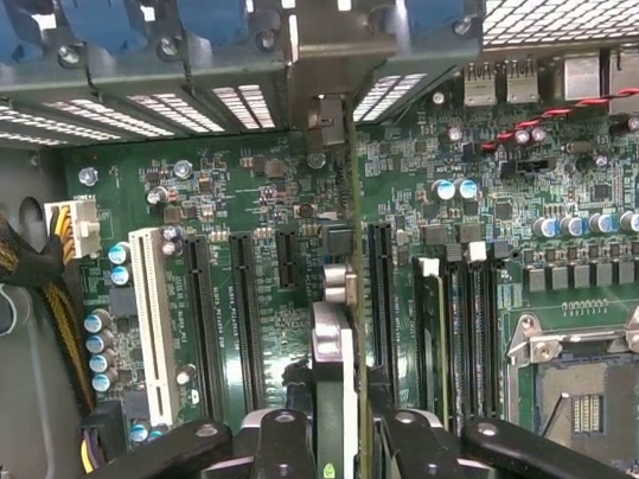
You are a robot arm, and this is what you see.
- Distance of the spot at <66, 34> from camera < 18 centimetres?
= yep
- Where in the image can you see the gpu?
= <338, 358>
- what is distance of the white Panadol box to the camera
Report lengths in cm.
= not visible
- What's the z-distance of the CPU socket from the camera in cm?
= 22.2
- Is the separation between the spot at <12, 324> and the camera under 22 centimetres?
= yep
